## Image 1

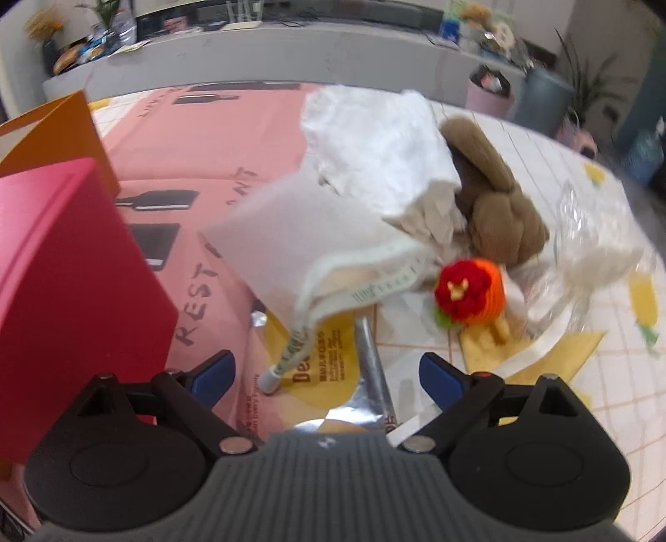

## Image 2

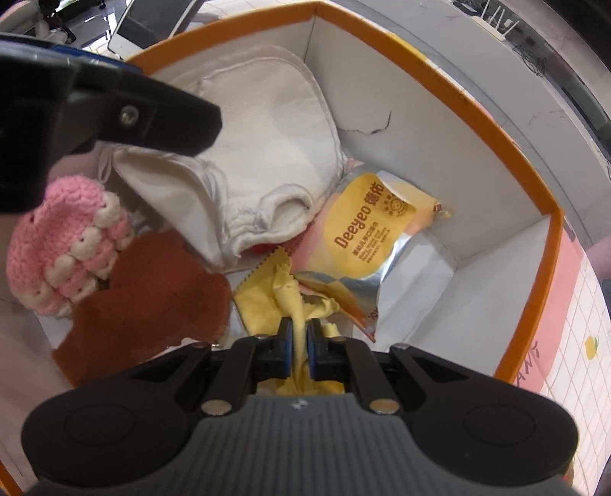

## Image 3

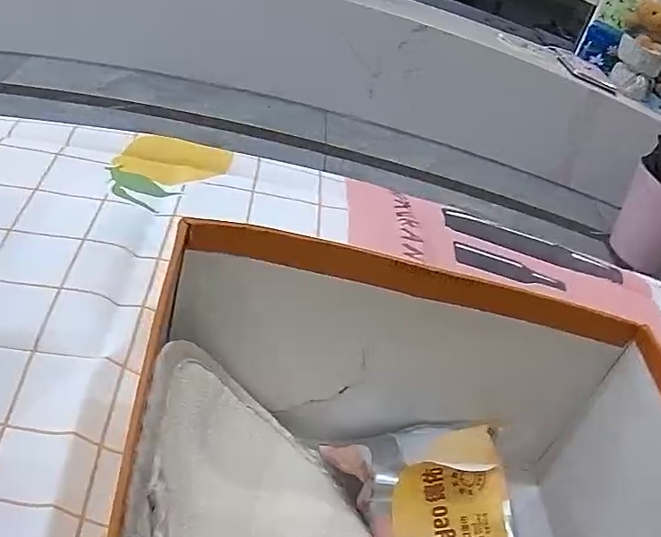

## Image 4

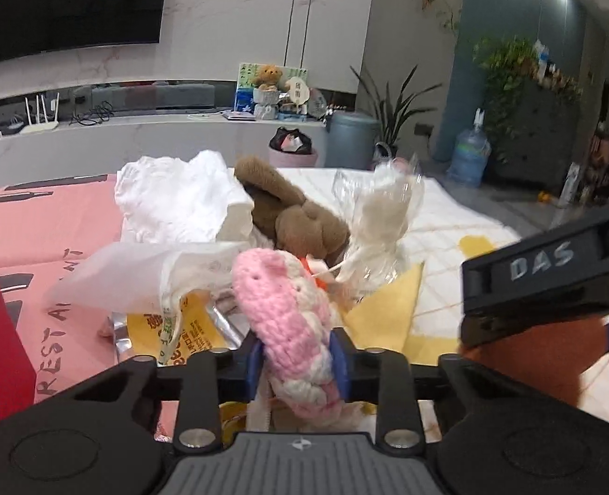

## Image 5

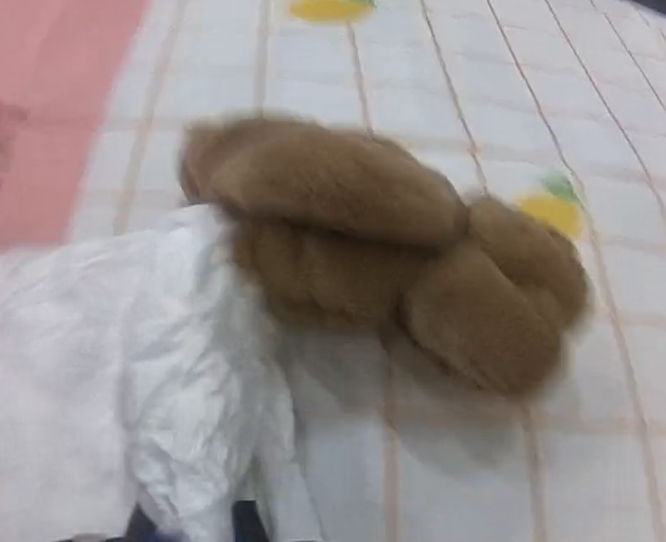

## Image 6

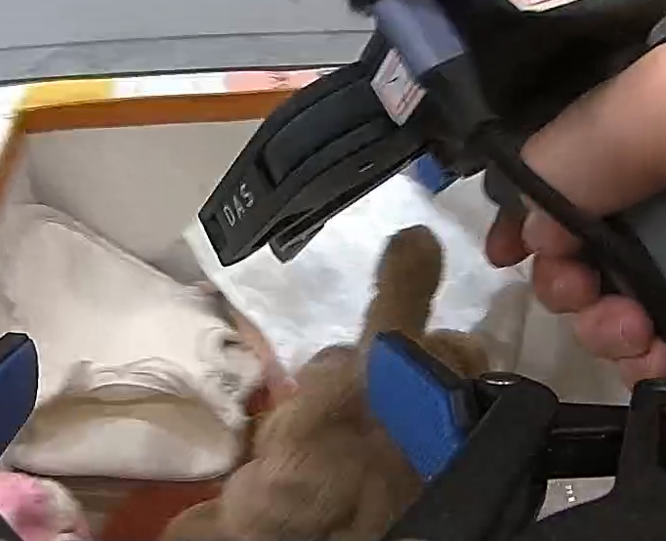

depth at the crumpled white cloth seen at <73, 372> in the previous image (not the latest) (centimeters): 15.5
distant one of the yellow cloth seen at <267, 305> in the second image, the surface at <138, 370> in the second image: yellow cloth seen at <267, 305> in the second image
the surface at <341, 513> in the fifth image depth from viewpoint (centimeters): 17.0
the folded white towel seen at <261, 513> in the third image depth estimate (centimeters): 22.6
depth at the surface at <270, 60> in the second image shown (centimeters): 17.7
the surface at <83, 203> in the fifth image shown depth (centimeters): 23.3
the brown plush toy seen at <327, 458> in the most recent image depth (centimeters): 16.6
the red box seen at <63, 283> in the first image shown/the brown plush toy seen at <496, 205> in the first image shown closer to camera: red box
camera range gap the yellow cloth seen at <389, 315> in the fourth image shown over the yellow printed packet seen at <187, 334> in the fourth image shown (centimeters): 5.4
